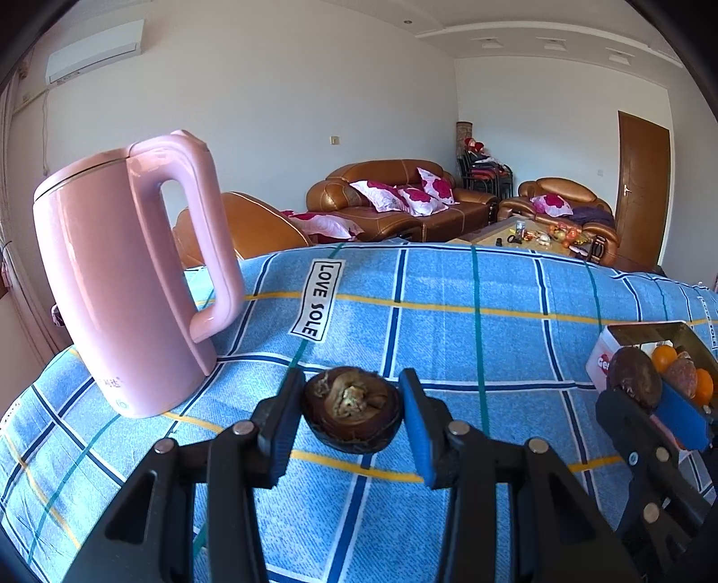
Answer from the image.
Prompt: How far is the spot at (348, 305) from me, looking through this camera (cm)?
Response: 26.3

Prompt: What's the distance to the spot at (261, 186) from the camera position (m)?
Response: 2.023

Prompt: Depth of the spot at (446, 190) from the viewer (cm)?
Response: 272.2

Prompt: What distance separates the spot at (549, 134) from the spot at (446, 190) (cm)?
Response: 208.5

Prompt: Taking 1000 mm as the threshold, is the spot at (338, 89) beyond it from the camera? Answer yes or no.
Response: Yes

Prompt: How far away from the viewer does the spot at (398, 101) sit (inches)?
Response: 101.5

